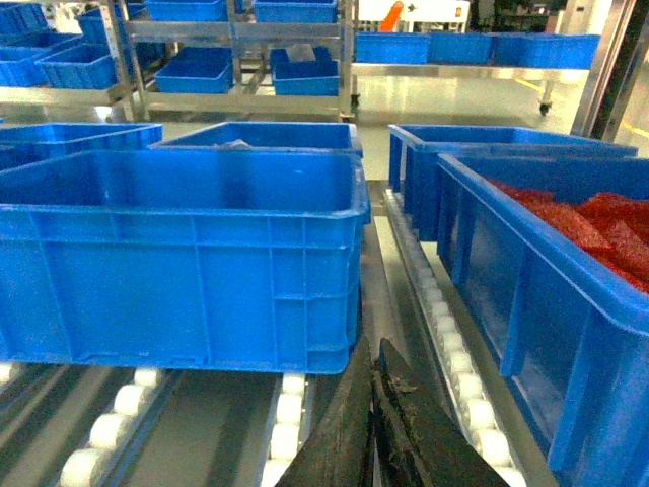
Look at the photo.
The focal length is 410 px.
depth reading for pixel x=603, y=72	80.8 centimeters
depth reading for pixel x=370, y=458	7.2 centimeters
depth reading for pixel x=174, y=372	41.8 centimeters
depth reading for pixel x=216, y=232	32.9 centimeters
